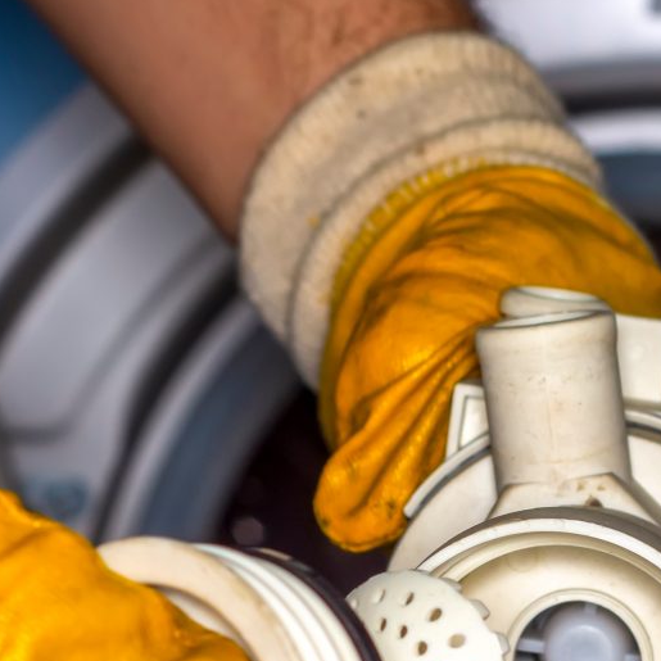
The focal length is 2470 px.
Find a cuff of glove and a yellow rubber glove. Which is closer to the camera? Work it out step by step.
Cuff of glove: pixel (381, 159), depth ≈ 55.9 cm
Yellow rubber glove: pixel (404, 439), depth ≈ 50.3 cm
Comparison: 50.3 < 55.9
Answer: yellow rubber glove
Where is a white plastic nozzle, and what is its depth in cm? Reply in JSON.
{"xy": [555, 399], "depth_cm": 44.1}
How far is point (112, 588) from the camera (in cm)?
39.9
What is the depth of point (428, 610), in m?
0.40
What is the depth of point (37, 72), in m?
0.62
